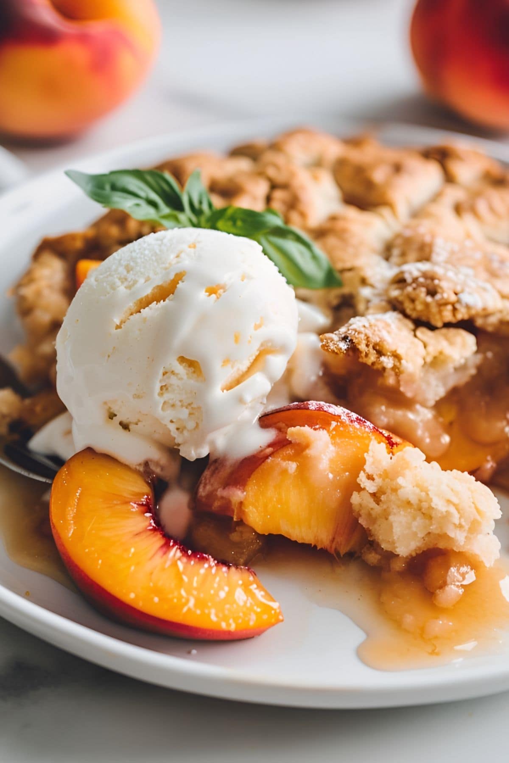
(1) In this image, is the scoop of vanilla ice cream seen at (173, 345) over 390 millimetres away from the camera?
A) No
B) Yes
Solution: A)
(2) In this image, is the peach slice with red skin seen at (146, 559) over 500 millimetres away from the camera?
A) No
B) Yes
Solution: A)
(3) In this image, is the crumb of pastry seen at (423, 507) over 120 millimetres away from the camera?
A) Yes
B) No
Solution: A)
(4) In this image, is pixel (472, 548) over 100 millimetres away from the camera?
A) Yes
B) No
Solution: A)
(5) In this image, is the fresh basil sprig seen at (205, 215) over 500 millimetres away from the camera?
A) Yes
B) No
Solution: B)
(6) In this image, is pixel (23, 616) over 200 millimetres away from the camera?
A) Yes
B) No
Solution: A)
